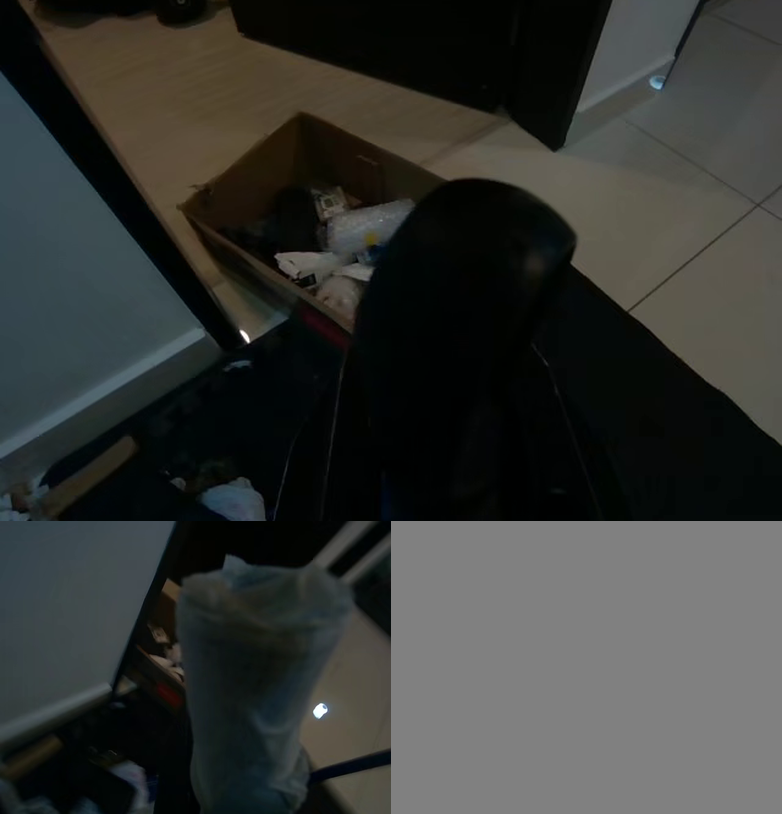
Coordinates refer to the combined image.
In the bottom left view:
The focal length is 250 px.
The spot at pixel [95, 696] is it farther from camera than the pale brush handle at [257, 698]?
yes
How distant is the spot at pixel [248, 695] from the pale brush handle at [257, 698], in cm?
0.3 centimeters
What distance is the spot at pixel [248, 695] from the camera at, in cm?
7.6 centimeters
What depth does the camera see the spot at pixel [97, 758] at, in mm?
691 millimeters
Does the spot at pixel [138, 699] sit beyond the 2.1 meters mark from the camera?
no
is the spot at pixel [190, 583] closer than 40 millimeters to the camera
no
